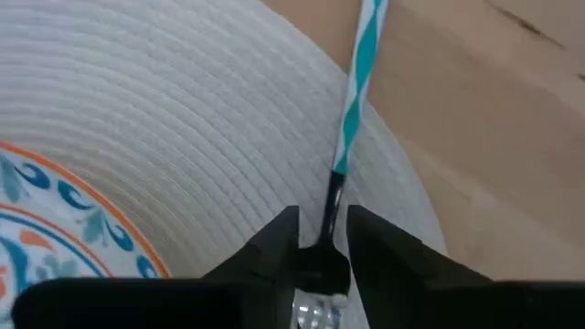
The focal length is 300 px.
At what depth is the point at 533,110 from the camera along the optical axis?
0.361 ft

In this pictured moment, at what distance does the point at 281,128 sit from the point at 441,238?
75 millimetres

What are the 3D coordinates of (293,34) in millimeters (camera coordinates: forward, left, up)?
(111, 0, 50)

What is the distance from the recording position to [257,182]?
11.5 centimetres

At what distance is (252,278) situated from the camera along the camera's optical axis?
0.06m

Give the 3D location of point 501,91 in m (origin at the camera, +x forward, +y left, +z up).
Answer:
(0.110, -0.078, 0.028)

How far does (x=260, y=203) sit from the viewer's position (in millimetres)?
116

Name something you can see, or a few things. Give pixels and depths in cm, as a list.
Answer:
- teal-and-white striped handle (356, 82): 11.1 cm

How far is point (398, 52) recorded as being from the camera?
111mm

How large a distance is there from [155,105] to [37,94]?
0.05 meters

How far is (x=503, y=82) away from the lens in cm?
11.0

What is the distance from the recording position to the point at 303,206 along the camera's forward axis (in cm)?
11.5

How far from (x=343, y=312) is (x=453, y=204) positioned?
6.0 centimetres

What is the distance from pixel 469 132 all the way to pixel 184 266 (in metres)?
0.12

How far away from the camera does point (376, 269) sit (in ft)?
0.25
